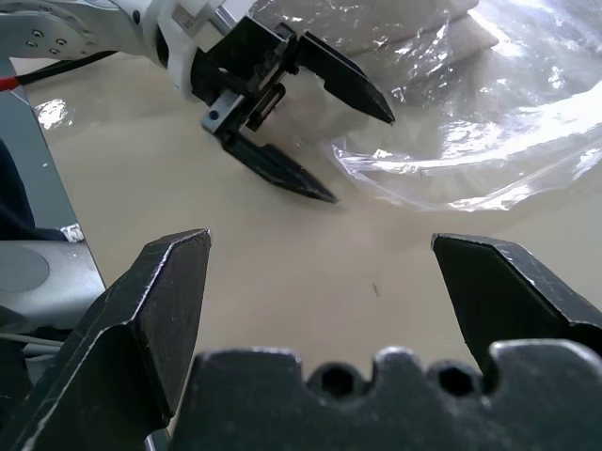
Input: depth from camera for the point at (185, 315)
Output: 78mm.
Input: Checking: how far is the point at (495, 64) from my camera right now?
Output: 261mm.
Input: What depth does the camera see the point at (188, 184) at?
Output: 218mm.
